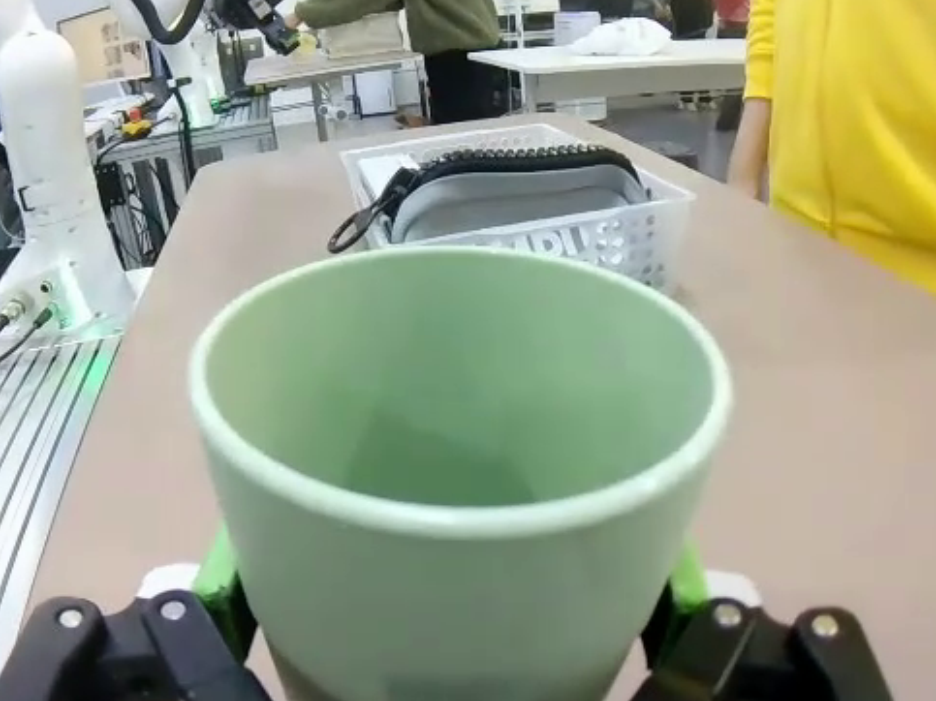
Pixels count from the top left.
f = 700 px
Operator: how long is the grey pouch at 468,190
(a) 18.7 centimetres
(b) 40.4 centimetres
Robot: a
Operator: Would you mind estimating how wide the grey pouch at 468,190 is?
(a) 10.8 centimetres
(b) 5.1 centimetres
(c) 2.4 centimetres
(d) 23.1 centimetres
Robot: b
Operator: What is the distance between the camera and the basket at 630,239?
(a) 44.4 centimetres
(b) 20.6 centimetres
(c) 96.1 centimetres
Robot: a
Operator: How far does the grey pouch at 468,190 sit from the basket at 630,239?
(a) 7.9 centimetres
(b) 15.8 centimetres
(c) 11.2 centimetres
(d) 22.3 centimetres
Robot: c
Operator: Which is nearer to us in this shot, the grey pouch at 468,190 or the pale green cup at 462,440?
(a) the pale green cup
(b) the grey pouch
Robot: a
